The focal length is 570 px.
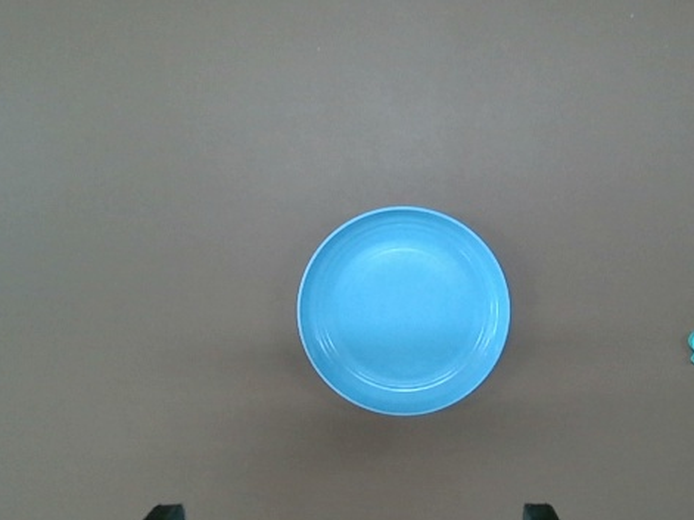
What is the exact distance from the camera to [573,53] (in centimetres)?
51.7

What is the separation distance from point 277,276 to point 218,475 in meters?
0.215

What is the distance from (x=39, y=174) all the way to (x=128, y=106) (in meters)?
0.110

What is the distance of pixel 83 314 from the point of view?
1.897ft

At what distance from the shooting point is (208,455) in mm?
578

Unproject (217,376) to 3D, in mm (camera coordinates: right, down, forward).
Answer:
(-128, 116, 571)

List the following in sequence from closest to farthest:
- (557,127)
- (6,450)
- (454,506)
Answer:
(557,127)
(454,506)
(6,450)

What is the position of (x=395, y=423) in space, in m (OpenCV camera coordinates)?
(0.049, 0.163, 0.558)

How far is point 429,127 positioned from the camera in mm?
534

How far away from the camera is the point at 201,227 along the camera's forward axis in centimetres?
56.1

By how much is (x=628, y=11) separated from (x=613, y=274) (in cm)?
23.9

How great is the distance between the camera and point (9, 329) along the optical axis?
0.586 metres

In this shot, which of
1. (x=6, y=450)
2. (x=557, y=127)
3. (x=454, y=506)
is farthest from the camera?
(x=6, y=450)

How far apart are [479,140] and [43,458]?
21.27 inches

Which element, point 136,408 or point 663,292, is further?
point 136,408

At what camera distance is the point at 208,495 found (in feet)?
1.908

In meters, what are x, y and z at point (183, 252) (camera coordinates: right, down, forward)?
(-0.156, -0.006, 0.564)

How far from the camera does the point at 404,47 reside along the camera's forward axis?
531mm

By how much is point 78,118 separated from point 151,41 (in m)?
0.099

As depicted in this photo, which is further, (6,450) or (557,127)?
(6,450)

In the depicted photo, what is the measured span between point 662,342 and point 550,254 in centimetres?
14.2

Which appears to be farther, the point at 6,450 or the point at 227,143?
the point at 6,450

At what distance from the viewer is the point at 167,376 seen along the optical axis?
22.66 inches
